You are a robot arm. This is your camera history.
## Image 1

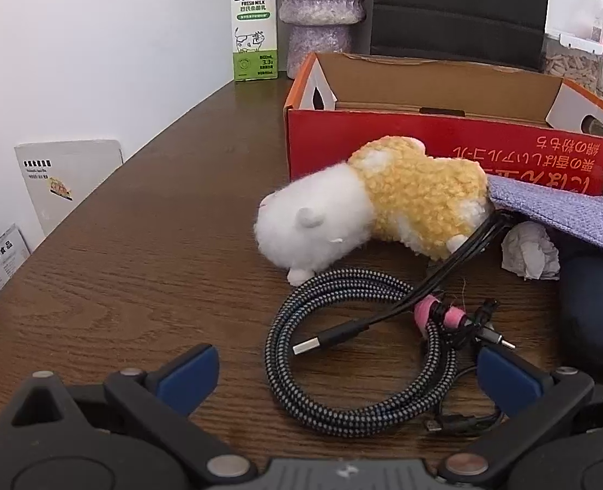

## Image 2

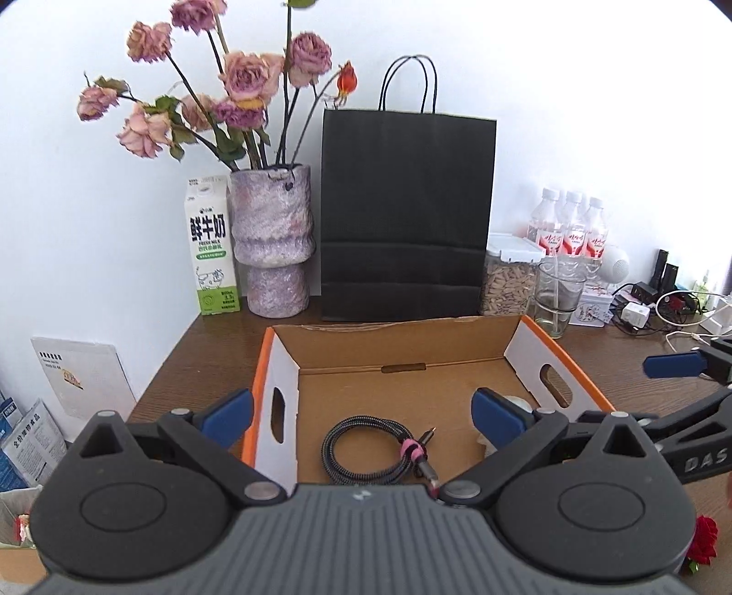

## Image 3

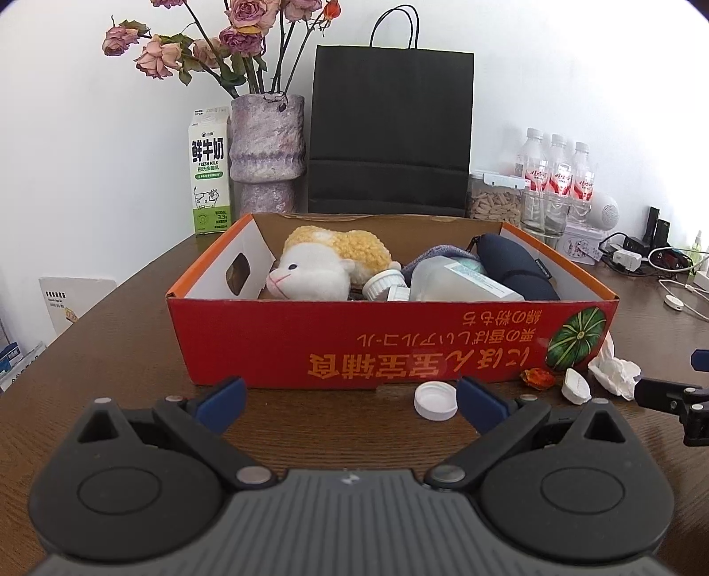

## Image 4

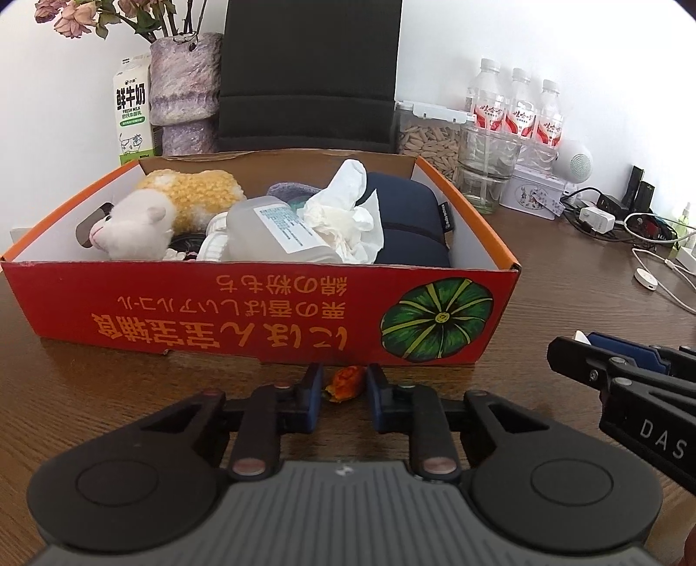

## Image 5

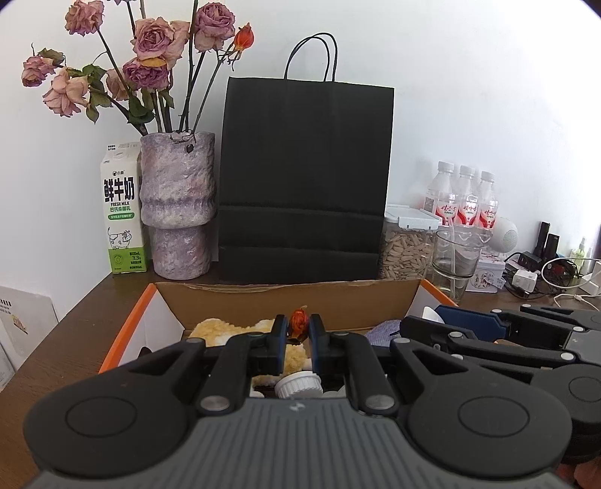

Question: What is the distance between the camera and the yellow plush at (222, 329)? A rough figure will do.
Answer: 212 mm.

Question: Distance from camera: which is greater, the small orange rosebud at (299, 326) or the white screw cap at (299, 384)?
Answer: The white screw cap.

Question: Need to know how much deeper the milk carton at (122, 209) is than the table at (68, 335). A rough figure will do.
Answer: 144 mm.

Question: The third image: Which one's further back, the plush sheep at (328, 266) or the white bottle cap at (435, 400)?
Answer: The plush sheep.

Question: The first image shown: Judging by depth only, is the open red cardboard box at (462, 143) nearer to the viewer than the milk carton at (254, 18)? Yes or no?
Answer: Yes.

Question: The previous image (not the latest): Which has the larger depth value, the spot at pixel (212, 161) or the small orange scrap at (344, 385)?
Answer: The spot at pixel (212, 161).

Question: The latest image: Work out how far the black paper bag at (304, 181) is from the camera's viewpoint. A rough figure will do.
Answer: 399 mm.

